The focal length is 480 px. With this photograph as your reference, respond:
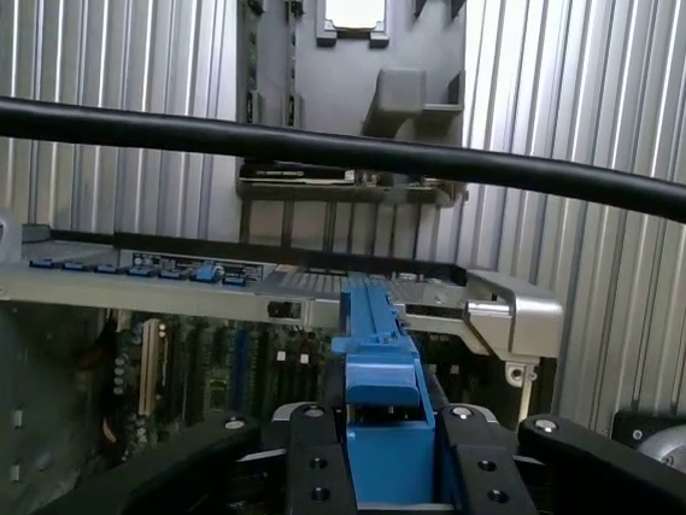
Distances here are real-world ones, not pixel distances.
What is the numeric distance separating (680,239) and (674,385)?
14.5 cm

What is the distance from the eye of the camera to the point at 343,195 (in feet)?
1.442

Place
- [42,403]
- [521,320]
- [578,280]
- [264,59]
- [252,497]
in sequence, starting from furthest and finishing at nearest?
[578,280] > [264,59] > [42,403] > [521,320] > [252,497]

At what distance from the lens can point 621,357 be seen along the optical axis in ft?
1.525

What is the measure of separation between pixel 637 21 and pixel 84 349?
575 mm

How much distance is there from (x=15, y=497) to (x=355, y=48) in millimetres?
433

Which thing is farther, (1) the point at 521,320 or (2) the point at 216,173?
(2) the point at 216,173

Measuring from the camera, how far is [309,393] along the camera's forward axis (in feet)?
1.451

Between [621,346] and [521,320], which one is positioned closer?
[521,320]

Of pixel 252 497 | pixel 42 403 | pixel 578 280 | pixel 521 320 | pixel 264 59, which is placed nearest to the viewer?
pixel 252 497

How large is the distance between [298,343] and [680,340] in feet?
1.228

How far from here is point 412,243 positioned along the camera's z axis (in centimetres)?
44.9

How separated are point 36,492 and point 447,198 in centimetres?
40.7

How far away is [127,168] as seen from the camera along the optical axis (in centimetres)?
43.5

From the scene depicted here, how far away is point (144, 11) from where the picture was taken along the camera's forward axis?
0.423 meters

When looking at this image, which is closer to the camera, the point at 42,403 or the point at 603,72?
the point at 42,403

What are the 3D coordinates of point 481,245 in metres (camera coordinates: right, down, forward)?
(0.132, -0.011, 0.451)

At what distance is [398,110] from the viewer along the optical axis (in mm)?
296

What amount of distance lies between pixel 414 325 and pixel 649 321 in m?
0.302

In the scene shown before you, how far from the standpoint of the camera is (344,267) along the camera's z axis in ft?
1.428

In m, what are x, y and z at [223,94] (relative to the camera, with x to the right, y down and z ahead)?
(-0.109, -0.149, 0.430)

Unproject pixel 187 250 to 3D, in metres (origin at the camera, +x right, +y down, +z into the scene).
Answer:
(-0.141, -0.007, 0.430)

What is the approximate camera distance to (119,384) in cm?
43.6
